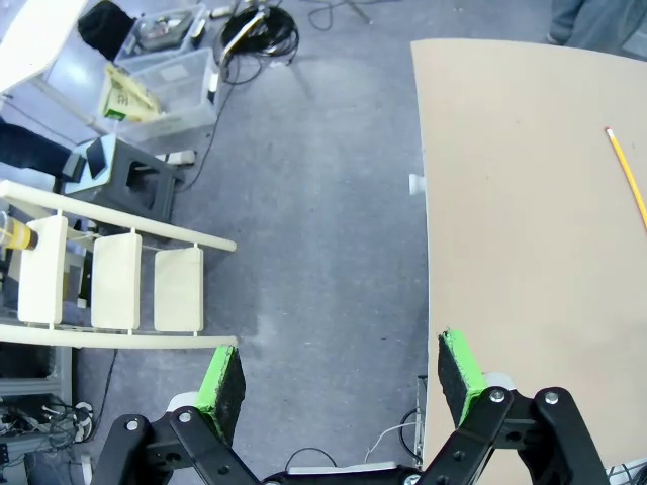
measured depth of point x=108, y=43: 1.73 meters
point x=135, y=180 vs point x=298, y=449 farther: point x=135, y=180
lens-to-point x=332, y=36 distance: 1.56 meters
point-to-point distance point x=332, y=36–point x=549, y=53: 1.39 meters
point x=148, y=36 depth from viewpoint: 1.69 meters
